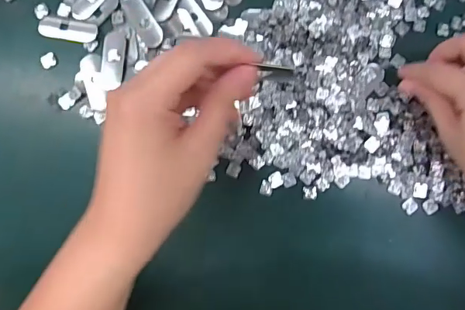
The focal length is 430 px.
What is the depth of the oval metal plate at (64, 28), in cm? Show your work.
Endpoints: (38, 25), (97, 34)
True size ≈ 5.1 cm
Size in the image = √((97 - 38)² + (34 - 25)²) = 60 px
Depth = focal length · true size / size in the image = 430 · 5.1 / 60 = 36.5 cm
